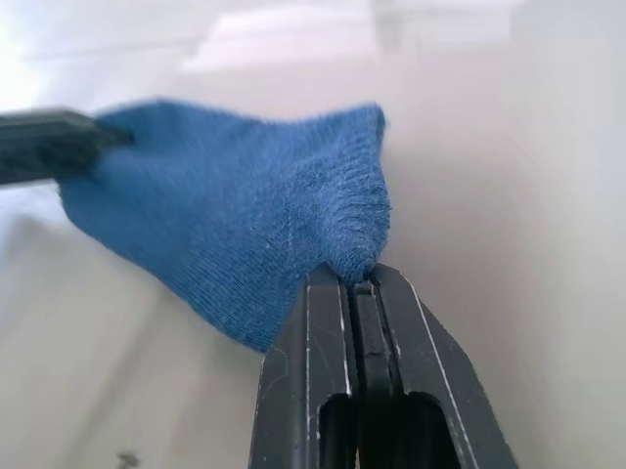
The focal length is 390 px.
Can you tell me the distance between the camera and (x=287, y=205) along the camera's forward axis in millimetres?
116

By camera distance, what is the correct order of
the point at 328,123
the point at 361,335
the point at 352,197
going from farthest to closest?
the point at 328,123 > the point at 352,197 > the point at 361,335

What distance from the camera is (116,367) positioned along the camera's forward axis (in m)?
0.127

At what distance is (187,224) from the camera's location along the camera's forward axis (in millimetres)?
132

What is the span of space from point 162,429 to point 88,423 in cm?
2.8

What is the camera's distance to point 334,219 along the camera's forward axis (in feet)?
0.315

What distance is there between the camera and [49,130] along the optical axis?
154mm

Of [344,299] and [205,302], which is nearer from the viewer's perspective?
[344,299]

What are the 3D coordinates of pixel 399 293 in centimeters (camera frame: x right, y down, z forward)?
(1.7, 1.1, 7.4)

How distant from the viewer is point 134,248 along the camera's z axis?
0.481ft

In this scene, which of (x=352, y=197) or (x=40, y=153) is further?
(x=40, y=153)

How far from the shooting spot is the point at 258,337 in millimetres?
104

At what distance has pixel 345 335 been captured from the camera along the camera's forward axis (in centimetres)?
6.5

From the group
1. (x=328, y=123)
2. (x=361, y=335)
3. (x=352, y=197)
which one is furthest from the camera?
(x=328, y=123)

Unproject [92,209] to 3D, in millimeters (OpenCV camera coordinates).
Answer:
(-89, -10, 158)

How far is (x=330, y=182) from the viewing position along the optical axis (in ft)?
0.360

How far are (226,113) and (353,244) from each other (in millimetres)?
104

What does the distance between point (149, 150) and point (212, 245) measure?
6.7 centimetres

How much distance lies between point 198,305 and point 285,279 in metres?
0.029

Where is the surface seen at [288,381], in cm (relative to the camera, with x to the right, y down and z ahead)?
(-0.3, 2.2, 5.8)

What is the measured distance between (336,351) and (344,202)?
46 mm

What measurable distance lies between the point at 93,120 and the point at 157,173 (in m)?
0.046

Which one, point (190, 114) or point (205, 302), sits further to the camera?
point (190, 114)
